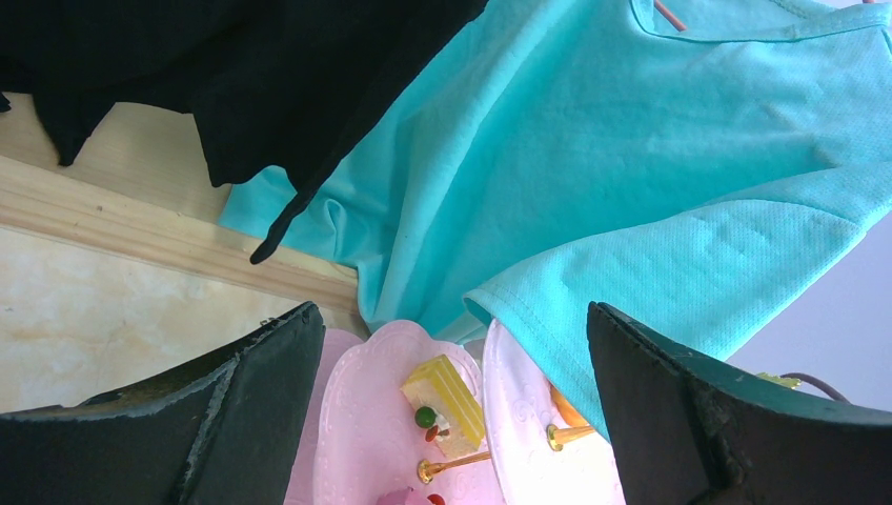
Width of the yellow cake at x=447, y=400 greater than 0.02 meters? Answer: yes
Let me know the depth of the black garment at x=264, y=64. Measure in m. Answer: 0.261 meters
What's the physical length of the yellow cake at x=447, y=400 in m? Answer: 0.069 meters
